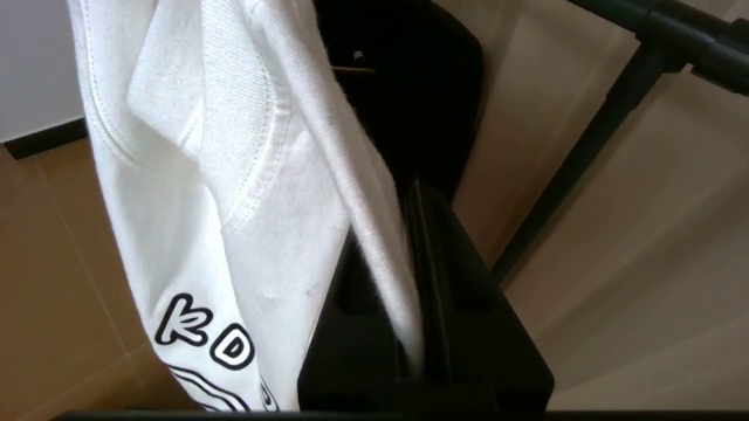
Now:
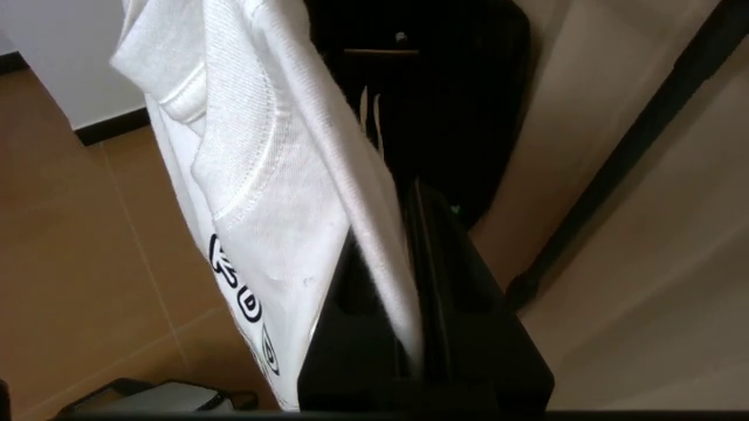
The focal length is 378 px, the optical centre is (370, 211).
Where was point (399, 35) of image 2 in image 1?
[357, 54]
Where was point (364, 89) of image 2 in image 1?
hidden
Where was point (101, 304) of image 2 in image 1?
[42, 332]
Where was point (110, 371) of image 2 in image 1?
[55, 404]
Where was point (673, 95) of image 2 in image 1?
[609, 121]
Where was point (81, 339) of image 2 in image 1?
[18, 372]
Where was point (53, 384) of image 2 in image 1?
out of view
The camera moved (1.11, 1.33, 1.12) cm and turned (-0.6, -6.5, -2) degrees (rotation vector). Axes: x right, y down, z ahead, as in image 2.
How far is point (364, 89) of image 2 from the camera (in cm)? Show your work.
Same point in image 1: hidden, so can't triangulate
Estimated depth ~ 56.2 cm
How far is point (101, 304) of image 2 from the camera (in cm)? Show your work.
Same point in image 1: (42, 332)
Lens distortion: small
With the camera's turn undone = (42, 332) rotated by (0.6, 6.5, 2) degrees = (108, 308)
Disparity in x = 108 - 101 = 7 px, too small to triangulate
Estimated depth ~ 111.4 cm
